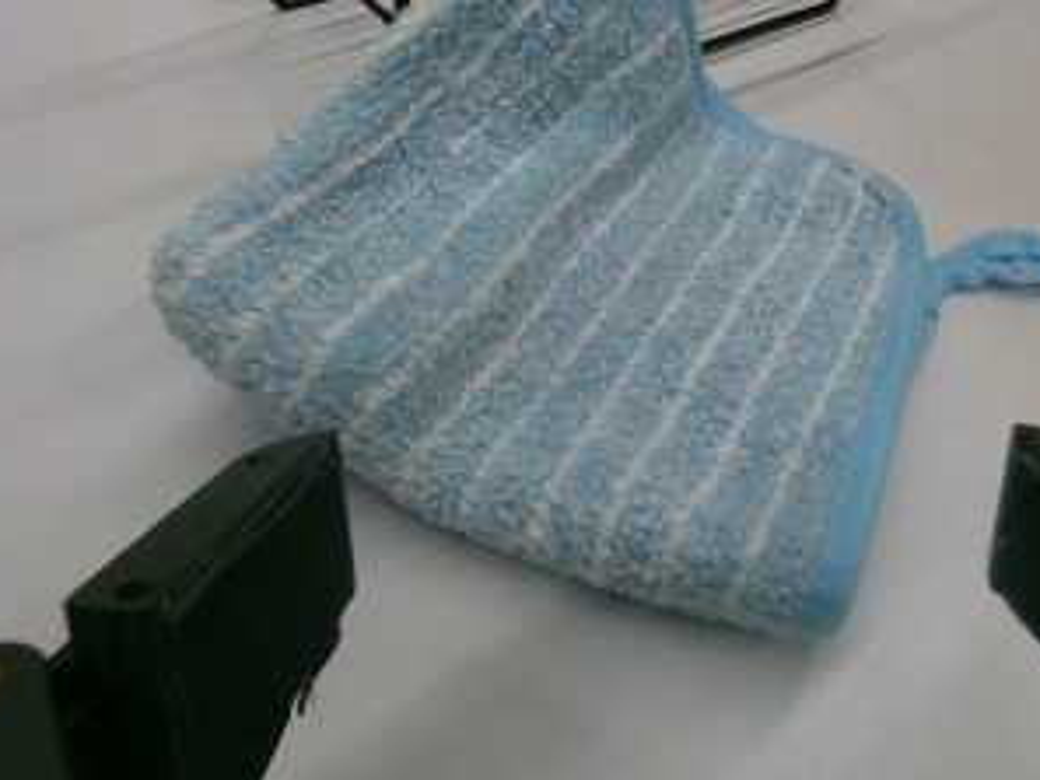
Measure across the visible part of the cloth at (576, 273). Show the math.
True size ≈ 13.7 cm
Edges: (323, 107), (882, 474)
Apparent size = sqrt((882 - 323)^2 + (474 - 107)^2) = 669 px
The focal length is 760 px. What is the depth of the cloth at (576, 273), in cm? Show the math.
Distance from the camera = focal length * true size / apparent size = 760 * 13.7 / 669 = 15.6 cm
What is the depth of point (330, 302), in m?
0.148
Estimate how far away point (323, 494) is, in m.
0.087
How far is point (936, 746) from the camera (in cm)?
14.1
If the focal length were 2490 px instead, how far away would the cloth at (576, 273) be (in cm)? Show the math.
Distance from the camera = focal length * true size / apparent size = 2490 * 13.7 / 669 = 51.0 cm
